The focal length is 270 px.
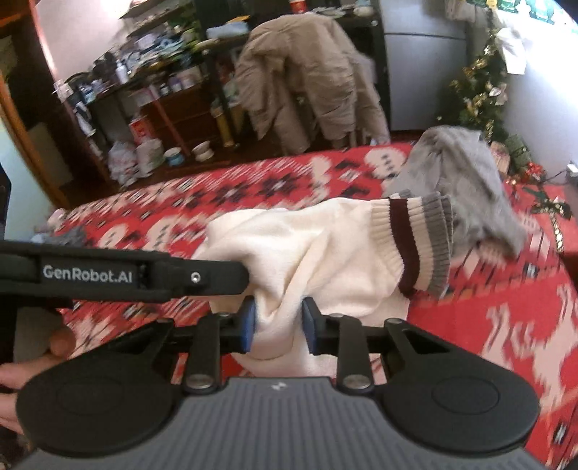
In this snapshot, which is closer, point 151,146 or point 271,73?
point 271,73

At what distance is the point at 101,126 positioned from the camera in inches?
70.60

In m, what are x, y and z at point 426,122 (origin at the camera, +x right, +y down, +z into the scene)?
(0.895, -0.700, 1.330)

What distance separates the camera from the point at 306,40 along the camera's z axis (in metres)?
0.748

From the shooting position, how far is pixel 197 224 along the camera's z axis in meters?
0.390

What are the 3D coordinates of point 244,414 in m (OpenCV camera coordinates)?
(-0.007, 0.036, 0.045)

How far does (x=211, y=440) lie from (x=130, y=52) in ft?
7.605

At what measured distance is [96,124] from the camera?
1.675m

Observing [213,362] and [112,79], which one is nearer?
[213,362]

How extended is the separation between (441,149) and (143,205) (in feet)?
1.737

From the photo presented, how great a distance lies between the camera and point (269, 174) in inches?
17.36

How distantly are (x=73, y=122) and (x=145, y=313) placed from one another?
81.78 inches

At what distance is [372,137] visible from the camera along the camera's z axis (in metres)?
1.026

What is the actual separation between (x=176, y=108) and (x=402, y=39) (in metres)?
1.469

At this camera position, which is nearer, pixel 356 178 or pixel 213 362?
pixel 213 362

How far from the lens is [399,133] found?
1.420 metres

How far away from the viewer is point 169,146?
1.796 m

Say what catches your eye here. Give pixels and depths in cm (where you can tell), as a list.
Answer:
- grey garment [466, 184]: 26.7 cm
- beige jacket [310, 79]: 84.5 cm
- blanket [505, 307]
- sweater [325, 249]
